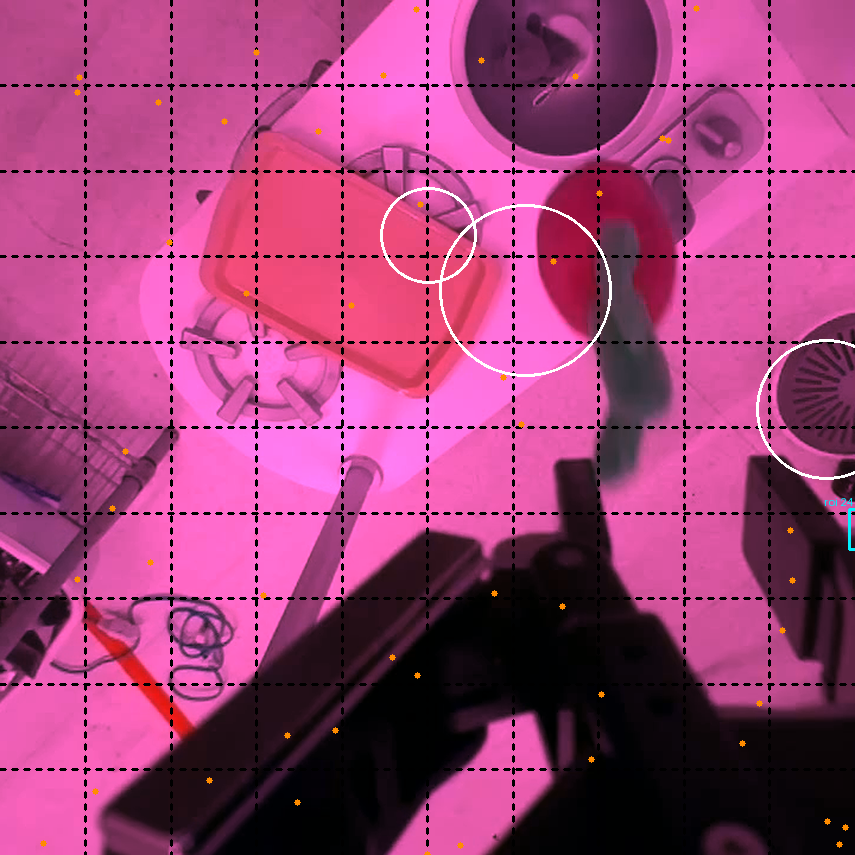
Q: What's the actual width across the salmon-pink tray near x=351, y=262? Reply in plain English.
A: Just about 0.147 m.
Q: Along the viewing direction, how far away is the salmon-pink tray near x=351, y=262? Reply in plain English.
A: About 0.698 m from the camera.
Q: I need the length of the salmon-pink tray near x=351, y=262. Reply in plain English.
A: close to 0.227 m
